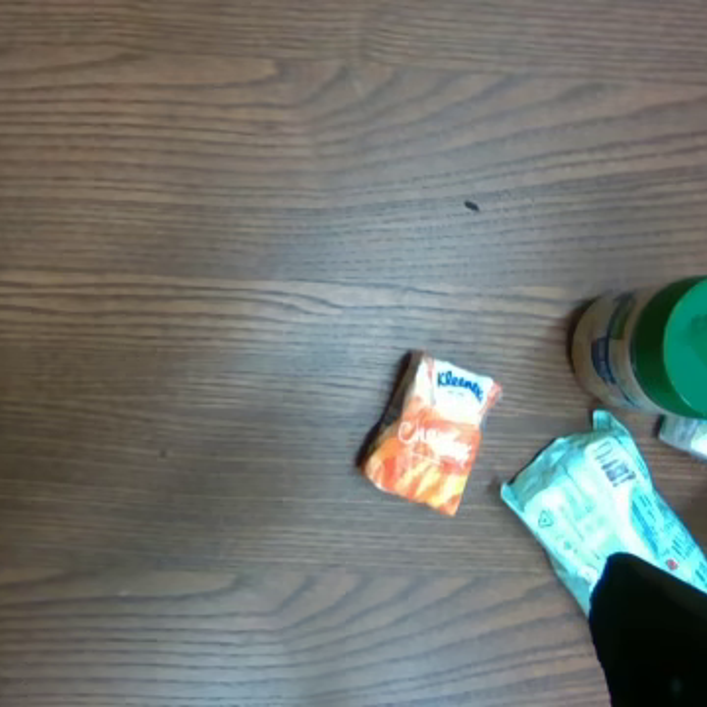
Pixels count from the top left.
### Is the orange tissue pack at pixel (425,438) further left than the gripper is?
no

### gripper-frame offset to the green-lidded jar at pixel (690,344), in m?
right: 0.178 / down: 0.046 / forward: 0.181

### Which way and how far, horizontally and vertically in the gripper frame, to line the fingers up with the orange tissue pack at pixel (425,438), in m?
right: 0.072 / down: 0.110

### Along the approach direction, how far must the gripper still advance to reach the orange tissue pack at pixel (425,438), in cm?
20.4

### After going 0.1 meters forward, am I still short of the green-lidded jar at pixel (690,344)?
yes

